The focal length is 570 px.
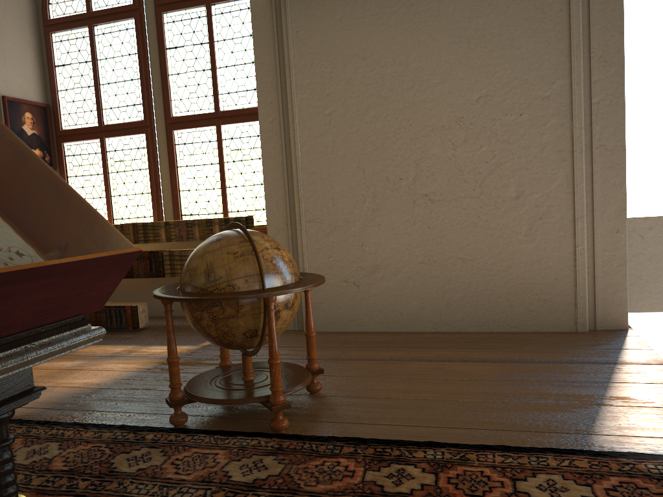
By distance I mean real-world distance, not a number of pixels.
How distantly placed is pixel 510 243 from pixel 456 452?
3352 mm

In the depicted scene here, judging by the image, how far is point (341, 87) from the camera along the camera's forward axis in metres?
6.56

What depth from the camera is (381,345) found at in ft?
20.0

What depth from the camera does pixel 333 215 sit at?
6757mm

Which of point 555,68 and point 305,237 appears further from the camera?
point 305,237

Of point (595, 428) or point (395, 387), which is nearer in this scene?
point (595, 428)

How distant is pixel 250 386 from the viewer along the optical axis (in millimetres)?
4237

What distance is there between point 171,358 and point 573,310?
4258 millimetres

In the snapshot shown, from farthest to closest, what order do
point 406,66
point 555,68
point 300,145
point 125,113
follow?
point 125,113, point 300,145, point 406,66, point 555,68

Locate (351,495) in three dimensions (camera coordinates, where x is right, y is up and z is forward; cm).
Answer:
(11, -122, 297)

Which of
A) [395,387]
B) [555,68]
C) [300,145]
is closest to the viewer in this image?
[395,387]

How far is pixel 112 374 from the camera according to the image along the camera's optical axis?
567cm

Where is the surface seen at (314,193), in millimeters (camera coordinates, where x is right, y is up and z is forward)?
(-195, 783, 6788)

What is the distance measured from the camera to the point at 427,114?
6.33m

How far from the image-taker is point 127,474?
11.1ft

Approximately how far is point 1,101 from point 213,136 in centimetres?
297

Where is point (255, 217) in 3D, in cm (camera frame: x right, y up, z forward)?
(-107, 60, 810)

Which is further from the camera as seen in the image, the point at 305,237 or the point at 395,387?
the point at 305,237

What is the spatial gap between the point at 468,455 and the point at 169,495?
1693 mm

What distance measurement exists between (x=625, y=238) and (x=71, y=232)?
18.9 ft

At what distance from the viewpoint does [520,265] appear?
6.23m

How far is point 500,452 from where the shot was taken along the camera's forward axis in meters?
3.35

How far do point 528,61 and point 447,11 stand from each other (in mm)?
1020
